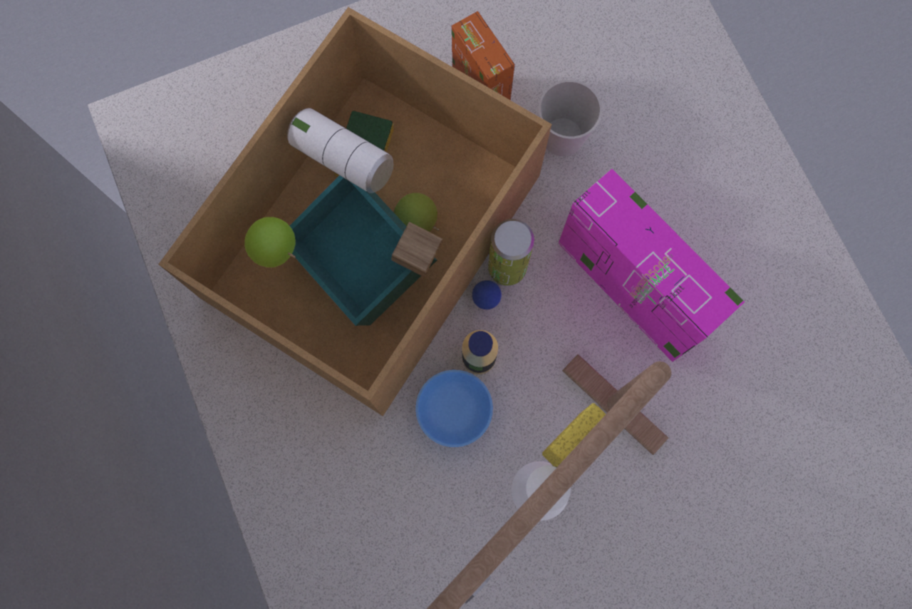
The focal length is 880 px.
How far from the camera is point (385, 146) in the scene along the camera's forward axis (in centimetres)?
122.4

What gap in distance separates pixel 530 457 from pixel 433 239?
1.049ft

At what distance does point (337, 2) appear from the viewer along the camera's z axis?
7.507 ft

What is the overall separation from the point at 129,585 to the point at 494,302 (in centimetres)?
55.2

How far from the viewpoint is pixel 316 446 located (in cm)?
115.2

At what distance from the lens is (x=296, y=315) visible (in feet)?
3.902

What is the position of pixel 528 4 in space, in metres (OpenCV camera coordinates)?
(0.107, -0.443, 1.298)

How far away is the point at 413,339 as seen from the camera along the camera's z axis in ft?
3.384

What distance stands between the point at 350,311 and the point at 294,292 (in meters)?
0.121

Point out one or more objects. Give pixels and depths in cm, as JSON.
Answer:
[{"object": "bin", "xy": [353, 250], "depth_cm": 117.4}, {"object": "bottle", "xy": [479, 351], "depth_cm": 107.0}]

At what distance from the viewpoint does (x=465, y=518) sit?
113.0 cm

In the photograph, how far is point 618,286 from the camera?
1135 mm

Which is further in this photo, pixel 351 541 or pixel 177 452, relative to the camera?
pixel 177 452

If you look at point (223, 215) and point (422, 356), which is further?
point (422, 356)

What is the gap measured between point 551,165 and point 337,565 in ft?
2.011

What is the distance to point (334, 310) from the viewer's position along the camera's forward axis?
1190 mm

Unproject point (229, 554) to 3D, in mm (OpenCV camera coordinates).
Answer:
(-358, 396, 1390)

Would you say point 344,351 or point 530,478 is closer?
point 530,478
